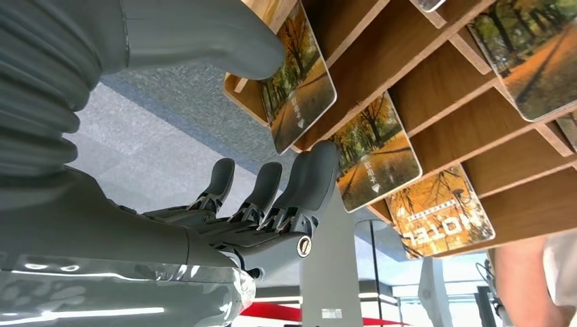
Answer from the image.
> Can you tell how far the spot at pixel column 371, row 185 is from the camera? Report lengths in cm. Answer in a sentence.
The range from the camera to the spot at pixel column 371, row 185 is 14.5 cm.
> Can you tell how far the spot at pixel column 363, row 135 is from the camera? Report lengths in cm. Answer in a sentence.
The range from the camera to the spot at pixel column 363, row 135 is 14.9 cm.
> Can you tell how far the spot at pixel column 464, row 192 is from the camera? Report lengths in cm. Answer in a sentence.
The range from the camera to the spot at pixel column 464, row 192 is 14.1 cm.
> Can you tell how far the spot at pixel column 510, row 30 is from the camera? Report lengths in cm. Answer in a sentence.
The range from the camera to the spot at pixel column 510, row 30 is 9.5 cm.
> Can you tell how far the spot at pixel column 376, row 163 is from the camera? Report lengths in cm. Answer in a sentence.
The range from the camera to the spot at pixel column 376, row 163 is 14.2 cm.
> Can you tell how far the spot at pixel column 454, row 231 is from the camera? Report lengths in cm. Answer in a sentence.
The range from the camera to the spot at pixel column 454, row 231 is 14.5 cm.
